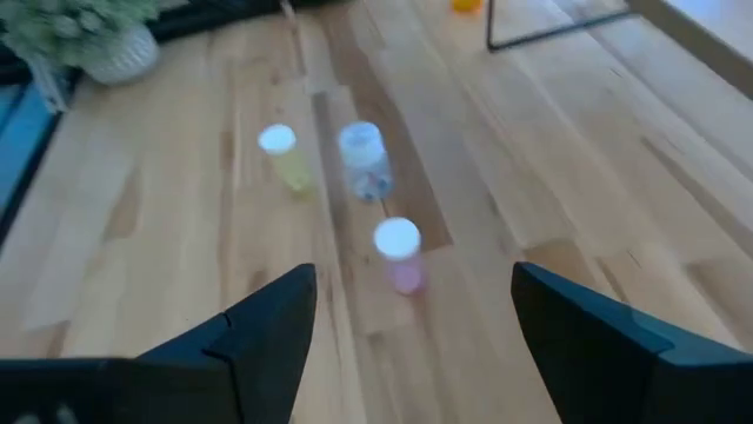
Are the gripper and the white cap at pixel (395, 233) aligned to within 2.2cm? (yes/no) No
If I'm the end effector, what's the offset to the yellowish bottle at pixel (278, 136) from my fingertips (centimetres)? left 9.4, up 0.8, forward 20.6
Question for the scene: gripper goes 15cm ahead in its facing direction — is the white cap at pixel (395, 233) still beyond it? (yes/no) No
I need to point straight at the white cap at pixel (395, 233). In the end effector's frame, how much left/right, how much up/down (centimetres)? left 0.3, down 3.5
